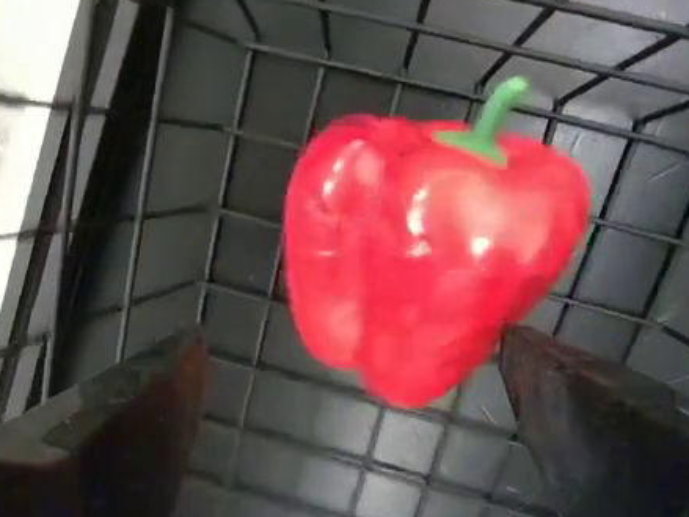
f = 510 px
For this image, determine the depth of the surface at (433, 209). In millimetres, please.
The surface at (433, 209) sits about 100 millimetres away.
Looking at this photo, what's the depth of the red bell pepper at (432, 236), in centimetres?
10.1 centimetres from the camera.
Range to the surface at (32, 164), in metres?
0.158 metres or so.
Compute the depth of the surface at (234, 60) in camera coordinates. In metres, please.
Estimated at 0.166 metres.
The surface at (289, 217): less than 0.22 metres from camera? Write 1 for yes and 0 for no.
1
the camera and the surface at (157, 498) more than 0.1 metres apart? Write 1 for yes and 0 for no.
0
